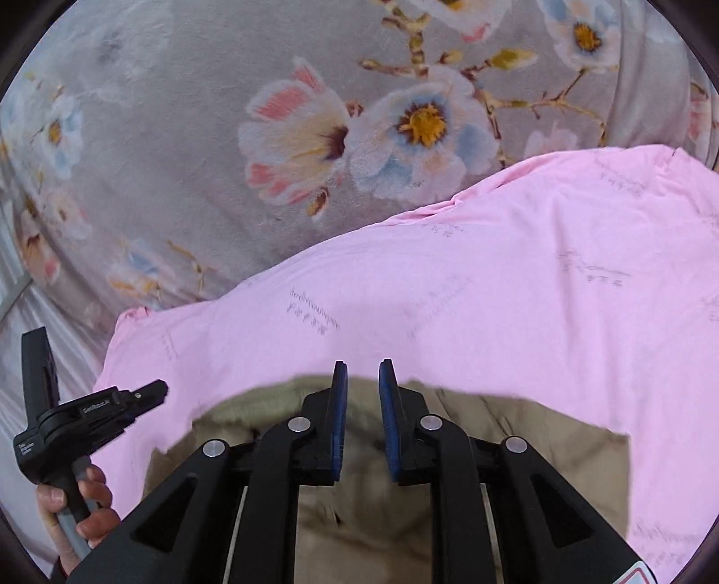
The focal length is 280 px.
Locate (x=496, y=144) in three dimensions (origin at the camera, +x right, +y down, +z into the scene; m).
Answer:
(0.197, -0.229, 0.325)

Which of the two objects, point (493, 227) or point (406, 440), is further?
point (493, 227)

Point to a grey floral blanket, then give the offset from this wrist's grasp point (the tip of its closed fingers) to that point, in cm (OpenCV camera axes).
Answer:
[314,134], offset (-6.2, -25.5, 18.4)

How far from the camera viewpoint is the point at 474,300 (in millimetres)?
267

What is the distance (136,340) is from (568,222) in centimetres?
84.8

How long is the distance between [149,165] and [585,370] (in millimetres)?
590

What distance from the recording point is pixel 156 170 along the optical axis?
1.007 ft

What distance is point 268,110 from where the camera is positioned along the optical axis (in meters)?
0.28

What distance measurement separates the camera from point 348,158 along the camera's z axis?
1.138ft

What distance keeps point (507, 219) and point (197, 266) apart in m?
0.54

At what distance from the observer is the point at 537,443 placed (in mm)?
146

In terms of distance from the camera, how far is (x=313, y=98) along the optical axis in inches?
10.68

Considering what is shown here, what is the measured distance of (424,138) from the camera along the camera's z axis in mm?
323

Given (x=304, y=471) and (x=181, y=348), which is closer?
(x=304, y=471)

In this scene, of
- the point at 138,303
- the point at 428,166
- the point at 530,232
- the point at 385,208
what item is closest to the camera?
the point at 530,232

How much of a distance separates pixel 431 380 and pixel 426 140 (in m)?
0.30

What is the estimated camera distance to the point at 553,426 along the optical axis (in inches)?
5.82

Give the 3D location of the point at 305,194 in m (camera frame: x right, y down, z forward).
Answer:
(-0.082, -0.160, 0.389)
